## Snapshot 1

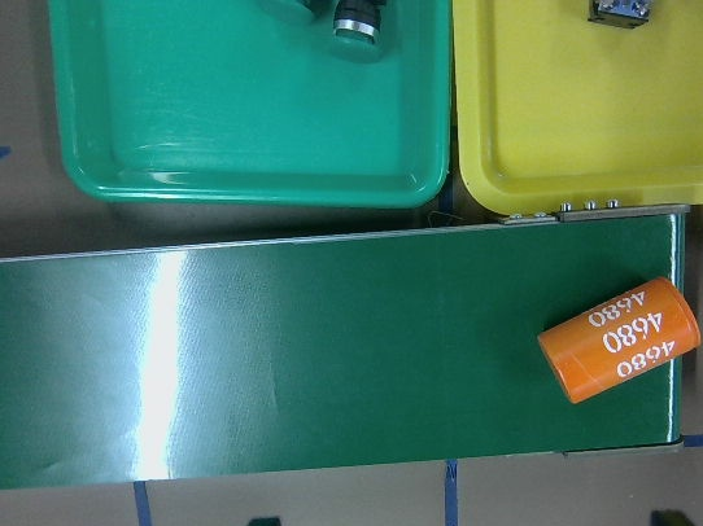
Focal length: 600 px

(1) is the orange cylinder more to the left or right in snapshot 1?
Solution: right
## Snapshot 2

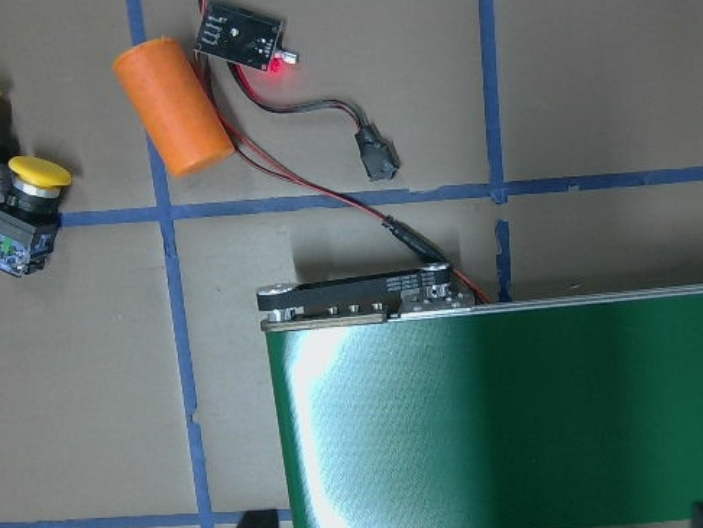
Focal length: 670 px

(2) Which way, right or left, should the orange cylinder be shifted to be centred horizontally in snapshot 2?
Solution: right
